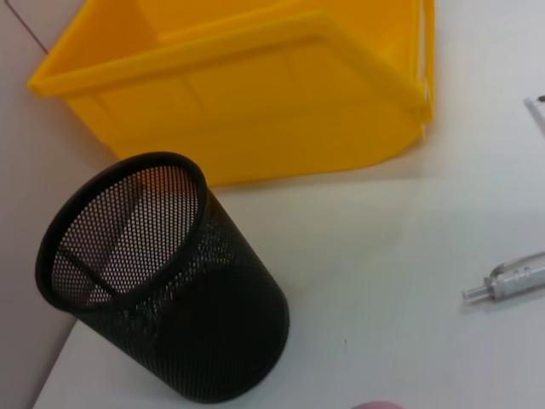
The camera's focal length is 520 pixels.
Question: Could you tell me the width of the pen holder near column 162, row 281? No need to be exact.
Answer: About 8 cm, judging by the image.

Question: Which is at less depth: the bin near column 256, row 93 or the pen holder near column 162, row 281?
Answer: Looks like the pen holder.

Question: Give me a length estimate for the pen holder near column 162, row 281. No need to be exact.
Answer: Estimated 13 cm.

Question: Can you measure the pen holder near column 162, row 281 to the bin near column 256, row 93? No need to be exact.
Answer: Close to 13 cm.

